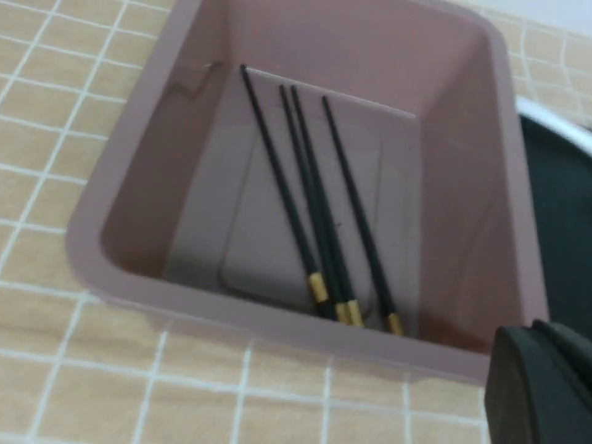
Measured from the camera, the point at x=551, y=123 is 49.3cm away.
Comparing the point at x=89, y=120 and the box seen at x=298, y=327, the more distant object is the point at x=89, y=120.
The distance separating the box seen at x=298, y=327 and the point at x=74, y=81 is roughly 28.5cm.
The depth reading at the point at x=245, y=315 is 23.9cm.
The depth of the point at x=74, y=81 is 42.0cm.
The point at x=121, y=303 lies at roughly 23.3cm from the camera.
